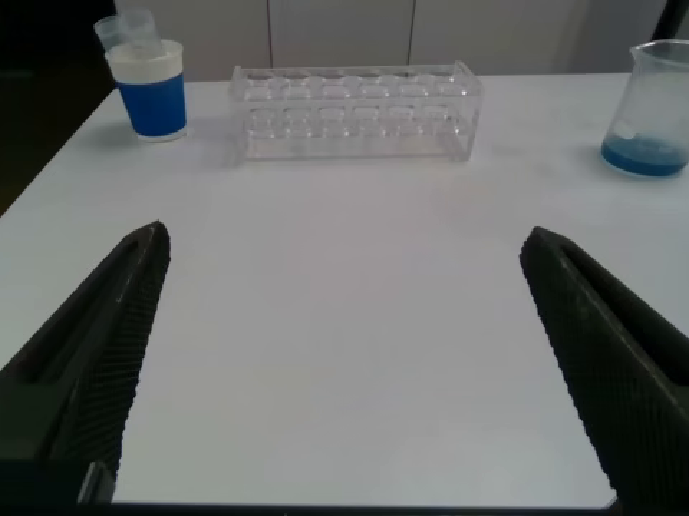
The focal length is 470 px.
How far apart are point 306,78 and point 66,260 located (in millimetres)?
281

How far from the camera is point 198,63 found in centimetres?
119.8

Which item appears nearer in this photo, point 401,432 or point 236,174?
point 401,432

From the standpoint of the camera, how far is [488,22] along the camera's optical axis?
46.33 inches

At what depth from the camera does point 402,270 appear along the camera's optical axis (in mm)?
346

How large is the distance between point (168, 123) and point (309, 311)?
0.299 m

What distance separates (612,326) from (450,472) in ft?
0.562

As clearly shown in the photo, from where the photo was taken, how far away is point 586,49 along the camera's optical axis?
1.263 m

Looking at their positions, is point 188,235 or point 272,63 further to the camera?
point 272,63

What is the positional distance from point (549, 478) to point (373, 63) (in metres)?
1.306

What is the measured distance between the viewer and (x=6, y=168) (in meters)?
1.907

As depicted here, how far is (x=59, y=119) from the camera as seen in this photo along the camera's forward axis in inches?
89.77

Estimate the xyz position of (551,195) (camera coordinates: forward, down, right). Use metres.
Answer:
(0.433, -0.056, 0.185)

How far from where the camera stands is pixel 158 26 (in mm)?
1088

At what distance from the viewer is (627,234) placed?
392 mm

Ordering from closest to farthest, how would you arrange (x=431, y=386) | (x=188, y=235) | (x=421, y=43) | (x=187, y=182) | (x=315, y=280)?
(x=431, y=386), (x=315, y=280), (x=188, y=235), (x=187, y=182), (x=421, y=43)

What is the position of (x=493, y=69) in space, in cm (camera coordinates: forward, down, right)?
(122.9, -48.7, 38.0)

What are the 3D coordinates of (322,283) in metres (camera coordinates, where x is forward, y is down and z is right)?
(0.333, 0.018, -0.017)

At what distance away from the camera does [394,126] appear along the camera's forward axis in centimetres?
46.0

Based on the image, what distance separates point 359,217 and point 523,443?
21.4cm

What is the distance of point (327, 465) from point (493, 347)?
5.00 inches

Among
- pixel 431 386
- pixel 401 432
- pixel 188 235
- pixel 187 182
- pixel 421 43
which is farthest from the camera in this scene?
pixel 421 43

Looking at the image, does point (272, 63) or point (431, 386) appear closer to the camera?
point (431, 386)
